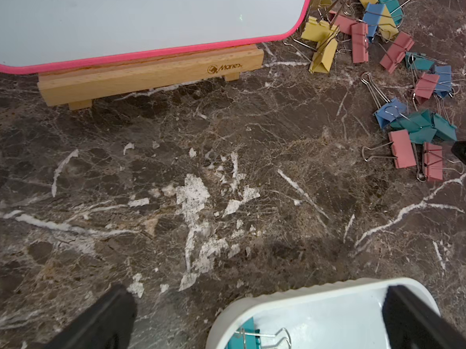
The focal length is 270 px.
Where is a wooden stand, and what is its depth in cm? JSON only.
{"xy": [74, 87], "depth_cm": 20.1}
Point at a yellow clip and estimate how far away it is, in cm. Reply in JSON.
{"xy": [324, 56], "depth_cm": 34.9}
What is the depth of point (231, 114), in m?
0.306
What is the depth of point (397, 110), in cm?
40.0
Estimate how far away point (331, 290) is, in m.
0.231
